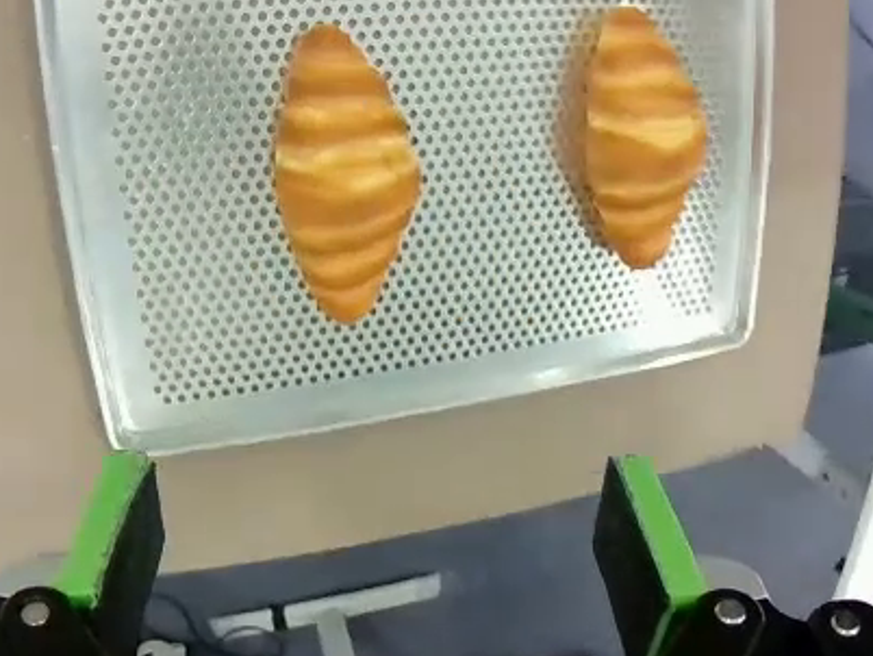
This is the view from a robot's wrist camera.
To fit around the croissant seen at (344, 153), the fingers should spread 6.9 centimeters.
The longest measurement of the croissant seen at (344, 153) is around 14.3 centimeters.
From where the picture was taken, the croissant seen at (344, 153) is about 35.3 centimeters away.
